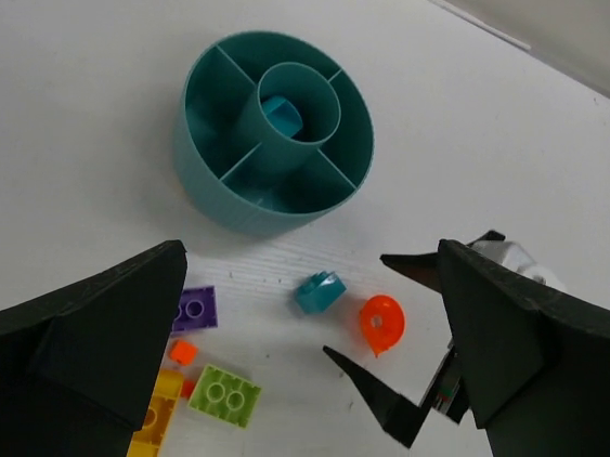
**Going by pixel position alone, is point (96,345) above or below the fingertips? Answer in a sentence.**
Point (96,345) appears below the fingertips in the image.

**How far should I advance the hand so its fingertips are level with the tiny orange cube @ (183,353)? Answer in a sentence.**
It's 2.7cm.

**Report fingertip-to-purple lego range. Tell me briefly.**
19.6cm in a straight line.

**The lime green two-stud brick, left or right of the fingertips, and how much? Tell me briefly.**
Roughly 6.7cm left for the lime green two-stud brick.

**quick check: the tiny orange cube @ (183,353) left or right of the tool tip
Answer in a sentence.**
That's left.

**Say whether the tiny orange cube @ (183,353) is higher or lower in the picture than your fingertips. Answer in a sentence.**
In the picture, the tiny orange cube @ (183,353) appears lower than the fingertips.

